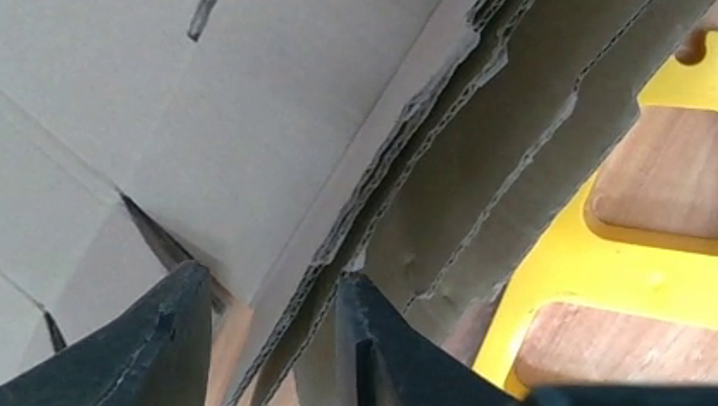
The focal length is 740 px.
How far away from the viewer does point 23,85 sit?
0.253m

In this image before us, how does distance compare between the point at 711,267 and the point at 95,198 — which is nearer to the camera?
the point at 711,267

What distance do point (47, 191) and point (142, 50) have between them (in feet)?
0.221

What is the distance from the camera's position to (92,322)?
0.836 feet

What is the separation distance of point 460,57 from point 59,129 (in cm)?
16.9

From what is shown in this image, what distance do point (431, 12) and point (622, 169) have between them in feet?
0.211

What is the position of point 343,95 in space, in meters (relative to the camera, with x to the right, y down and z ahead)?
(-0.005, -0.031, 0.212)

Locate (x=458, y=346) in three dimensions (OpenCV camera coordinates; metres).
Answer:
(0.029, 0.043, 0.225)

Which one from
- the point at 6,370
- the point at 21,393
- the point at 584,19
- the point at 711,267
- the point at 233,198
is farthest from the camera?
the point at 6,370

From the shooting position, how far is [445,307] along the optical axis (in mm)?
177

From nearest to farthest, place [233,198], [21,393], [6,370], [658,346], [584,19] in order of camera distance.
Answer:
1. [21,393]
2. [584,19]
3. [658,346]
4. [233,198]
5. [6,370]

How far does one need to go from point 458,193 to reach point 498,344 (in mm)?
62

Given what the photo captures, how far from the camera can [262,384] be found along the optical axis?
18.0 cm

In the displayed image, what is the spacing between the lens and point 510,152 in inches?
6.06

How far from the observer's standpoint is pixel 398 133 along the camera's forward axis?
140 millimetres

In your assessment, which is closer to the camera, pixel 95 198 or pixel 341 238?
pixel 341 238

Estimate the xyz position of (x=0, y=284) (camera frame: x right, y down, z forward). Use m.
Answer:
(-0.139, 0.032, 0.275)

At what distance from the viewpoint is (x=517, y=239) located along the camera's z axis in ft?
0.556

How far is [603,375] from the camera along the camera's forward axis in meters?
0.211

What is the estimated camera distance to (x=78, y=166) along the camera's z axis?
0.252 metres

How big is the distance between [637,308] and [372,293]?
0.309 ft

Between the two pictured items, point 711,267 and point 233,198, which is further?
point 233,198

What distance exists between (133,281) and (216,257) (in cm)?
3.1
